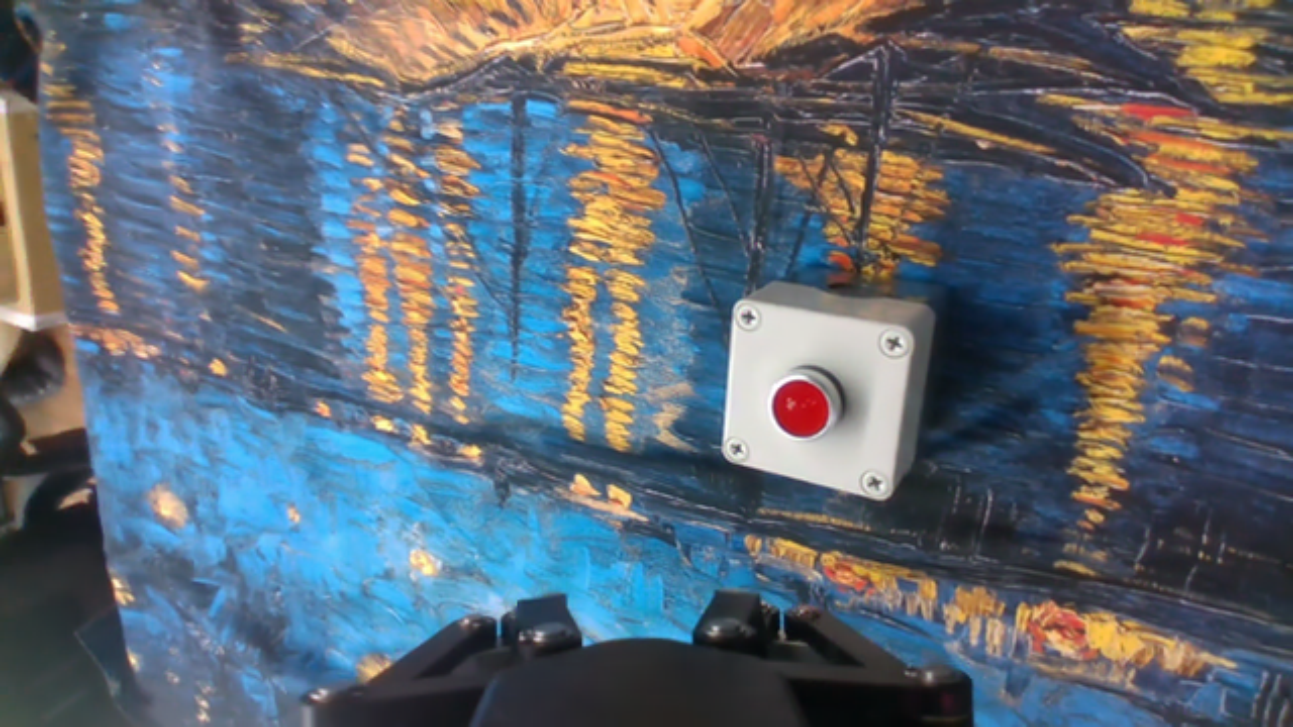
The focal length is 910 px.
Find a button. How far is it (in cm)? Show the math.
Location: (805, 402)
Edge pixels: (780, 429), (829, 380)
Span in the image = √((829 - 780)² + (429 - 380)²) = 69 px
Real span ≈ 2.8 cm
Depth = focal length × real span / span in the image = 910 × 2.8 / 69 = 36.9 cm
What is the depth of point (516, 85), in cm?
49.5
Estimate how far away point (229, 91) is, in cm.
59.6
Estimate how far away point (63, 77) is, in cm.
67.0
